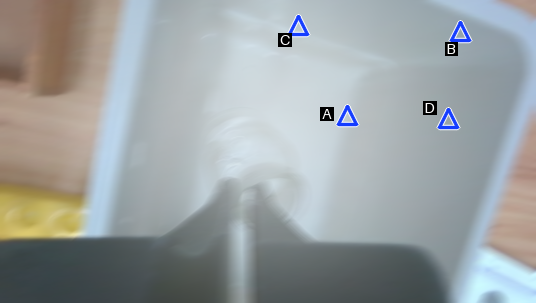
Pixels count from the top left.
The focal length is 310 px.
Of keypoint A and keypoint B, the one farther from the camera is keypoint A.
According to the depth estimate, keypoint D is 20.5 cm from the camera.
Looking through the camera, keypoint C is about 22.1 cm away.
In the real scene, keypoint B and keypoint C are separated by 10.2 cm, point to point.
